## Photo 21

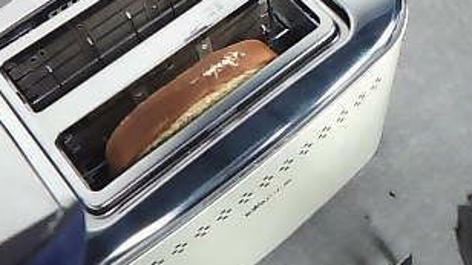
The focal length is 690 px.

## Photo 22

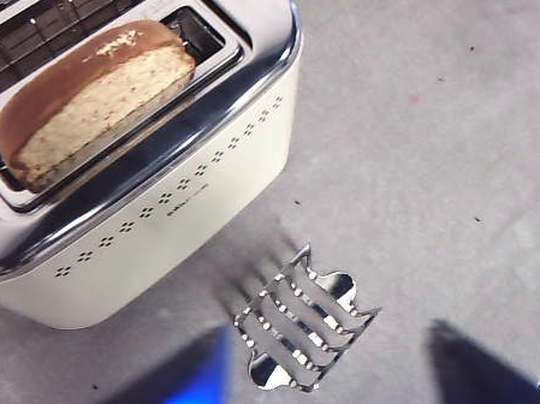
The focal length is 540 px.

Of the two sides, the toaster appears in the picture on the left.
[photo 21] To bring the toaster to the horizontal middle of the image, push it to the right.
